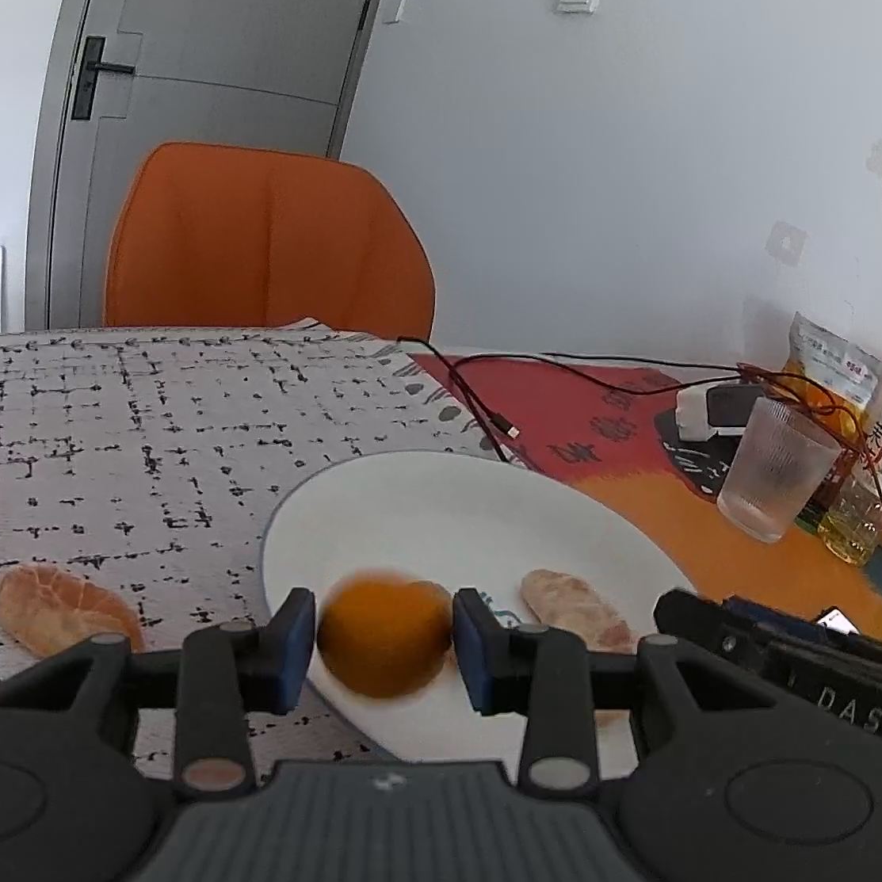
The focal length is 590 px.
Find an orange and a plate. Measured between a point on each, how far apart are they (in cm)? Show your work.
Orange: at (386, 624), depth: about 13.1 cm
Plate: at (456, 521), depth: about 30.2 cm
Gap across the image: about 3.6 cm
Depth gap = 30.2 - 13.1 = 17.1 cm
Total distance = sqrt(gap across the image^2 + depth gap^2) = sqrt(3.6^2 + 17.1^2) = 17.5 cm
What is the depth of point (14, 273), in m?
1.318
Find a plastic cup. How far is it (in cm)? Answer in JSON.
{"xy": [787, 452], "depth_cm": 38.7}
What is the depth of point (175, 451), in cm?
32.2
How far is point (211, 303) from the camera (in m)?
0.698
